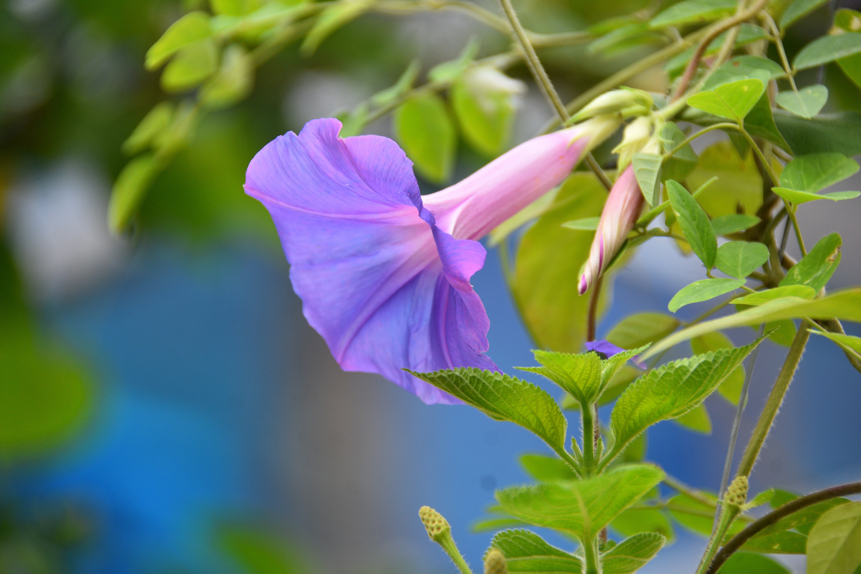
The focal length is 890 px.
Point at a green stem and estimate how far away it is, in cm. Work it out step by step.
Pixel: (772, 403)
Edge pixels: (741, 475), (805, 329)
Size in pixels = sqrt((805 - 741)^2 + (475 - 329)^2) = 159 px
True size ≈ 3.1 cm
Depth = focal length * true size / size in pixels = 890 * 3.1 / 159 = 17.4 cm
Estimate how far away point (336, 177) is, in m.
0.195
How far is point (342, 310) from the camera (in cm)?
21.0
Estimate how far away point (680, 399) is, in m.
0.146
